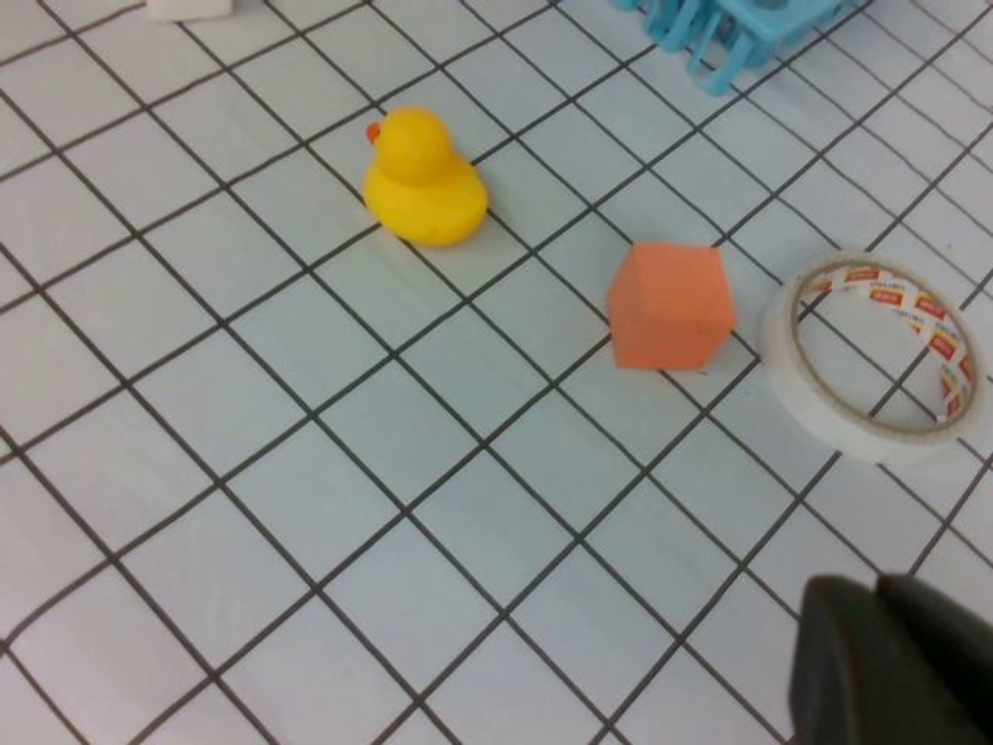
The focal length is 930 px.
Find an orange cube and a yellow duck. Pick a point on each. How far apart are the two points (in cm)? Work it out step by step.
Orange cube: at (667, 304), depth ≈ 35.3 cm
Yellow duck: at (422, 177), depth ≈ 36.5 cm
Difference in the image plane ≈ 10.6 cm
Depth difference = 36.5 - 35.3 = 1.2 cm
Total distance = sqrt(difference in the image plane^2 + depth difference^2) = sqrt(10.6^2 + 1.2^2) = 10.7 cm
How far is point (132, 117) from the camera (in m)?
0.383
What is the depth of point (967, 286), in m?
0.450
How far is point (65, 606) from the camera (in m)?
0.288
